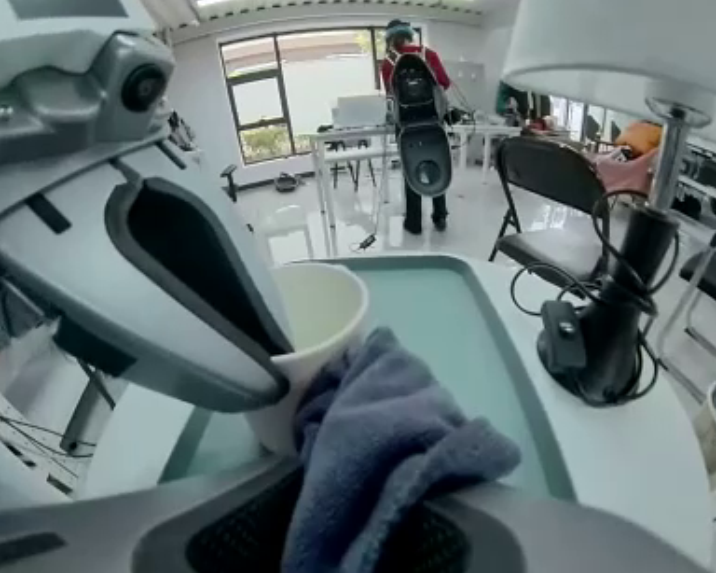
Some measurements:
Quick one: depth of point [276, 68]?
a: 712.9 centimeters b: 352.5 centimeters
b
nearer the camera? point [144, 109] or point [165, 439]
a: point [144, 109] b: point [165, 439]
a
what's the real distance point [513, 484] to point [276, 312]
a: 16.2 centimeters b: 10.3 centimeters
a
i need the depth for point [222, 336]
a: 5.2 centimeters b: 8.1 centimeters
b
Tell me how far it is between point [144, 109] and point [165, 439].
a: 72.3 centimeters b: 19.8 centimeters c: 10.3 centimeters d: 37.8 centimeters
b
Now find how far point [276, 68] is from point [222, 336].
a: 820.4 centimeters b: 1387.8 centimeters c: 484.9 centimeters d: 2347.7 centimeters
c
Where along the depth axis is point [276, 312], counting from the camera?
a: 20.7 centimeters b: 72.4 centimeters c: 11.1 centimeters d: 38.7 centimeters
c
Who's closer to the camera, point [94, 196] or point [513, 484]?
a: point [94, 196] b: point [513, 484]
a
